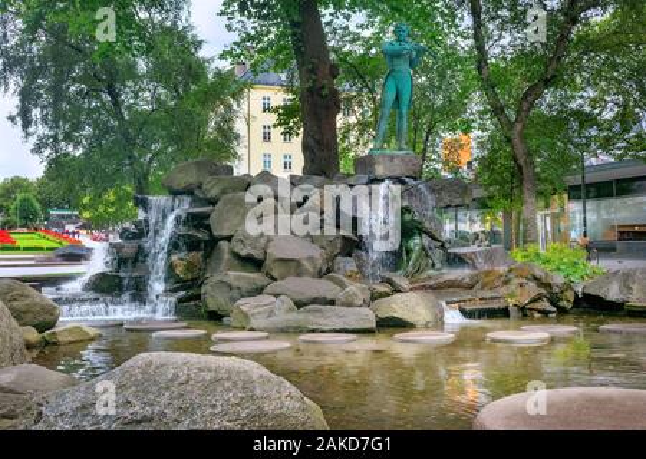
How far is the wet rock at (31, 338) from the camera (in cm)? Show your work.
Edge pixels: (29, 326), (29, 348)
Real size: about 29.5 cm
Size in the image = 348 - 326 = 22 px
Focal length: about 700 px
Distance from the camera = focal length * real size / size in the image = 700 * 29.5 / 22 = 938.6 cm
